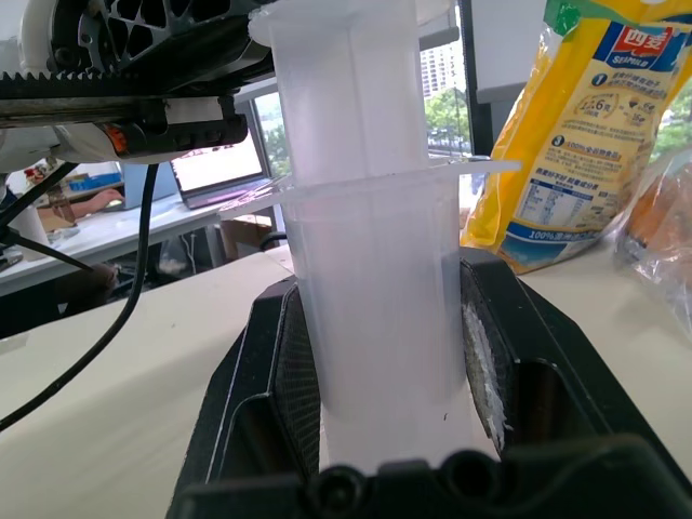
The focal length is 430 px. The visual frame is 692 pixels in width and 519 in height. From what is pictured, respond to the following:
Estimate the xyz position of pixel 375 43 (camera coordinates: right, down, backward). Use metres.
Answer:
(0.006, -0.036, -0.072)

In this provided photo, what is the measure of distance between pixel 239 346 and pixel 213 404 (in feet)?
0.03

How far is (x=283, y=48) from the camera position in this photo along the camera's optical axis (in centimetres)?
7.4

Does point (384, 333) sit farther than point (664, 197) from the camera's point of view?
No

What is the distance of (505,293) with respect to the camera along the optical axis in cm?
7.0

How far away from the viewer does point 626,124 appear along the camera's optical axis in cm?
31.5

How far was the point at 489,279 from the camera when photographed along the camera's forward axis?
7.5 centimetres

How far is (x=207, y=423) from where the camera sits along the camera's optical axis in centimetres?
6.0

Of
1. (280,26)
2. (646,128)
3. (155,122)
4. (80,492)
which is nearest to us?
(280,26)

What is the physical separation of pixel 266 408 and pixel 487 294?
3.9cm

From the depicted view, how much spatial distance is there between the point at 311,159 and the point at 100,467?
25.2cm

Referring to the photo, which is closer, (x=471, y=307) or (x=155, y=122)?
(x=471, y=307)

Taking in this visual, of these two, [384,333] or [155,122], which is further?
[155,122]

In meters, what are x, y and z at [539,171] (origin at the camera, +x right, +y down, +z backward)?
(0.159, -0.070, -0.342)

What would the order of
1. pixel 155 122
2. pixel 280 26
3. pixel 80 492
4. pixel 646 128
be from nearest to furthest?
pixel 280 26 → pixel 155 122 → pixel 80 492 → pixel 646 128

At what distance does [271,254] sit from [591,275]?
37.8 cm

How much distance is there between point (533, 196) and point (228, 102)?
28.8cm

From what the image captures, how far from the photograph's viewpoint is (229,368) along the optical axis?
0.217ft

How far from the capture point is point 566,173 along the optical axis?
33.6 centimetres

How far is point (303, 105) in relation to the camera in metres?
0.08

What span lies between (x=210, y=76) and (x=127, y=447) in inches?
9.28

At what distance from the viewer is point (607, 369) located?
0.06 m

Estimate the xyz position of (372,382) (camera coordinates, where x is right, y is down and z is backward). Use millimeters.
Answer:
(6, 24, -84)
